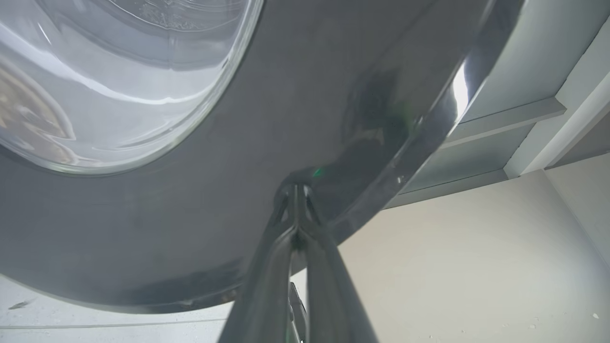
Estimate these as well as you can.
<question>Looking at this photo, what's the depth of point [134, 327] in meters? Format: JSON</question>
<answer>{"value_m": 0.568}</answer>
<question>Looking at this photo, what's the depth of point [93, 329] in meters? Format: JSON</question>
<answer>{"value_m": 0.480}</answer>
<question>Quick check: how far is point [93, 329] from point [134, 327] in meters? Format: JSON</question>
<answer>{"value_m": 0.106}</answer>
